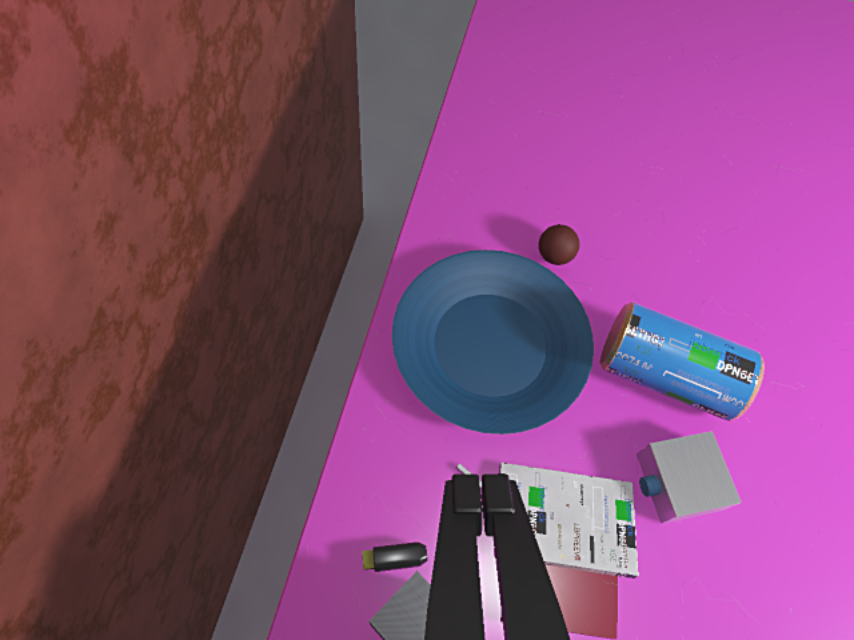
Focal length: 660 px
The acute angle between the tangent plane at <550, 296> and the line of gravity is 64°.
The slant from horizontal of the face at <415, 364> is 26°.
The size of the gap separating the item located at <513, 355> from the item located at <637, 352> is 0.007m.
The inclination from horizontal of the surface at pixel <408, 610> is 0°.
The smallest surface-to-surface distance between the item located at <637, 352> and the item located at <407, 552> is 0.216m.
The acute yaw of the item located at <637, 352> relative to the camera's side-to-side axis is 23°.
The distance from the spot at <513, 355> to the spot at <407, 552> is 0.200m.
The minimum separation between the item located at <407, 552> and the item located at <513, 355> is 0.098m.
